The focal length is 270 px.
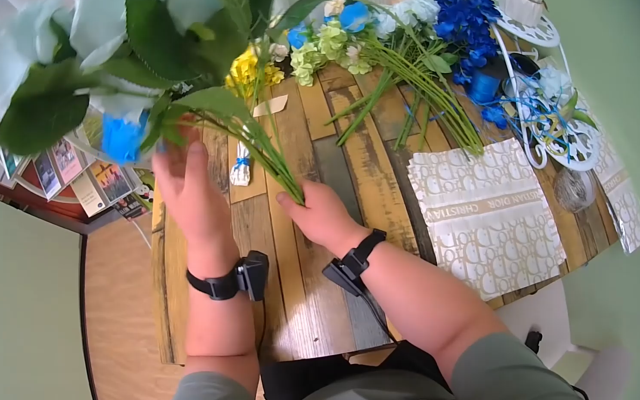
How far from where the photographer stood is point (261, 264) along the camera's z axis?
320mm

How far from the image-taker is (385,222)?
1.488 feet

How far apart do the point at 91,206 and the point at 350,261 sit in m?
1.24

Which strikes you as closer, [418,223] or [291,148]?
[418,223]

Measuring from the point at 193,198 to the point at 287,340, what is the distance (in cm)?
30.5

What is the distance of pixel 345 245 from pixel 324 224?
4.2 centimetres

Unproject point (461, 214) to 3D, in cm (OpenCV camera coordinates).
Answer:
(24.9, 2.1, 42.0)

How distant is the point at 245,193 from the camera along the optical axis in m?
0.54

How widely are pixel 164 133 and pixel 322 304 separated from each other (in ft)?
1.16

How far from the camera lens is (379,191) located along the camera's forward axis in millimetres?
477

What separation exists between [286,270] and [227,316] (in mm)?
161

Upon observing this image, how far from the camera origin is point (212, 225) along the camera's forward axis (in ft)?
0.89

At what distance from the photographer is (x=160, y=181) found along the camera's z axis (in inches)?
10.08

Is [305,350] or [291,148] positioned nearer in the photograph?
[305,350]

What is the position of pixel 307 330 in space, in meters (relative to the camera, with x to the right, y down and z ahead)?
(-0.020, 0.222, 0.414)

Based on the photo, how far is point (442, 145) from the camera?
478mm

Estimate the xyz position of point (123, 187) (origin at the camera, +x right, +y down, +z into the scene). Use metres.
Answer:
(-0.818, -0.072, 0.884)

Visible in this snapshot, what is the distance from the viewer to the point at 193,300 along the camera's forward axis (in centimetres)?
30.8

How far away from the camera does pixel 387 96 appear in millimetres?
555

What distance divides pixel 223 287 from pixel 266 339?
0.606 feet
